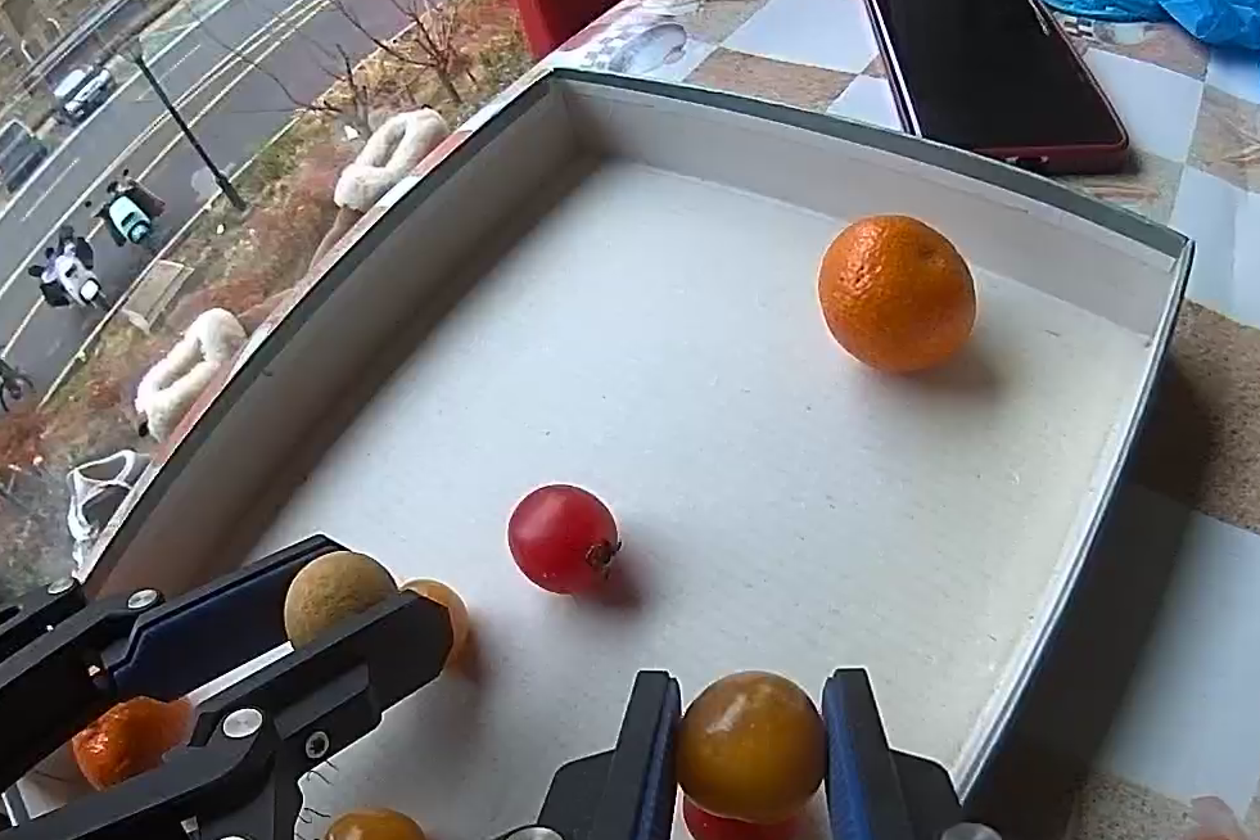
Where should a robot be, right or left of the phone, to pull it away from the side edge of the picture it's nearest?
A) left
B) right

A) left

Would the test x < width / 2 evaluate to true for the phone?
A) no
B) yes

A) no

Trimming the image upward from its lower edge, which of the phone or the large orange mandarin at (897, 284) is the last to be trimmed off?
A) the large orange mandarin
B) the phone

B) the phone

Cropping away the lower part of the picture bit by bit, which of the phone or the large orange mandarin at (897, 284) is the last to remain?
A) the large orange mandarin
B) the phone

B) the phone

